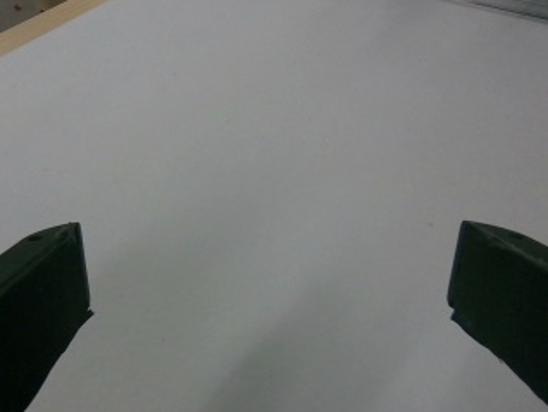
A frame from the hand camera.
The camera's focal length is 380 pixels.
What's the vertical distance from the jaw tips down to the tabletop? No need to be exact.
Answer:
The tool tip's height over the tabletop is 67 millimetres.
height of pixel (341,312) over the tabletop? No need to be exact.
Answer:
Relative to the tabletop, the height of pixel (341,312) is 0 millimetres.
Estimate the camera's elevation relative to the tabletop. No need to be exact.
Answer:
The lens's height over the tabletop is 163 millimetres.
